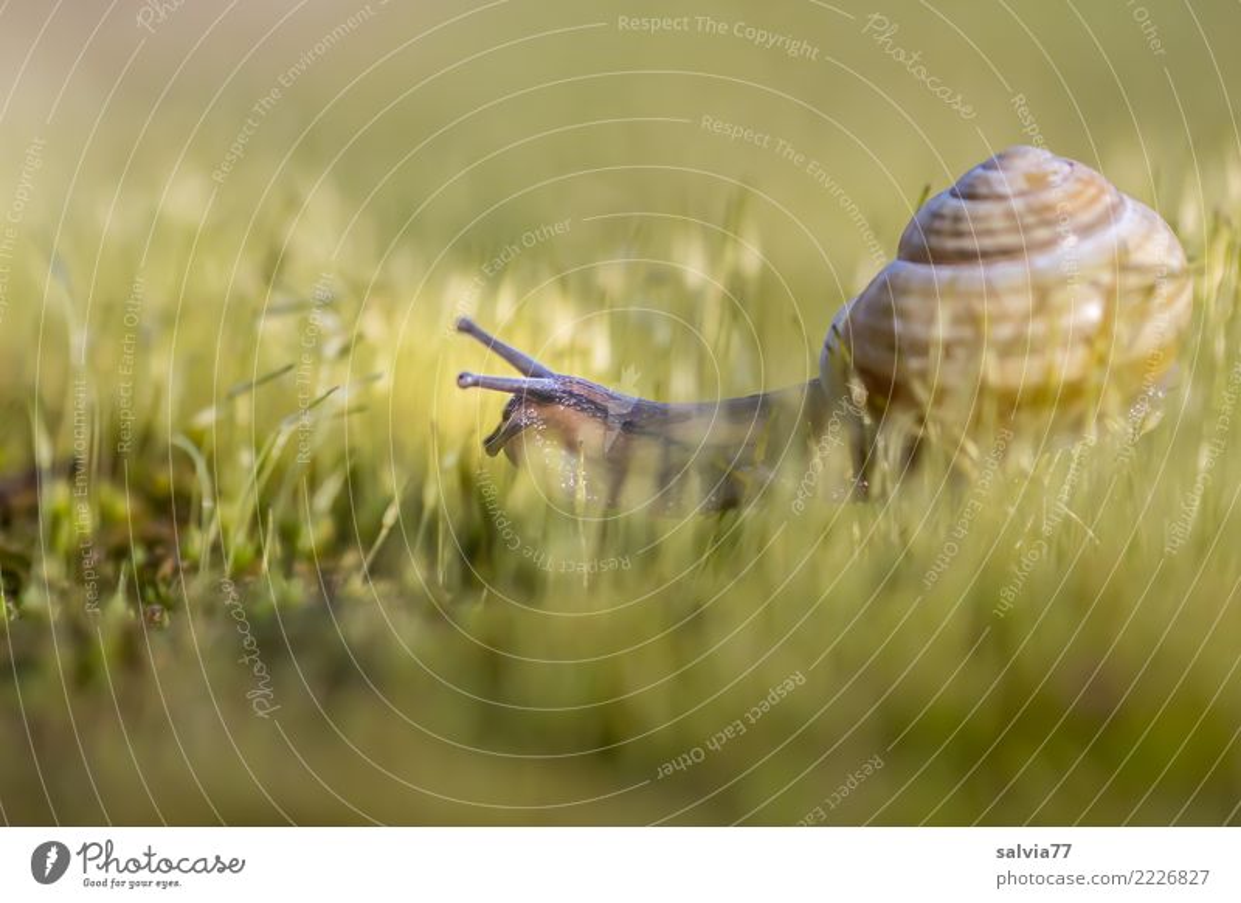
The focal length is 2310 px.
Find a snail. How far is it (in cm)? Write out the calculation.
Position in the image: (905, 351)
Edge pixels: (489, 450), (1184, 258)
Size in the image = √((1184 - 489)² + (450 - 258)²) = 721 px
Real size ≈ 3.9 cm
Depth = focal length × real size / size in the image = 2310 × 3.9 / 721 = 12.5 cm
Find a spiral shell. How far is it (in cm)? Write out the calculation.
Position in the image: (1019, 295)
Edge pixels: (827, 345), (1184, 255)
Size in the image = √((1184 - 827)² + (345 - 255)²) = 368 px
Real size ≈ 2.0 cm
Depth = focal length × real size / size in the image = 2310 × 2.0 / 368 = 12.6 cm
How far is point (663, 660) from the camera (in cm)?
11.4
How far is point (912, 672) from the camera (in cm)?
11.6
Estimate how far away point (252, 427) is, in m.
0.124
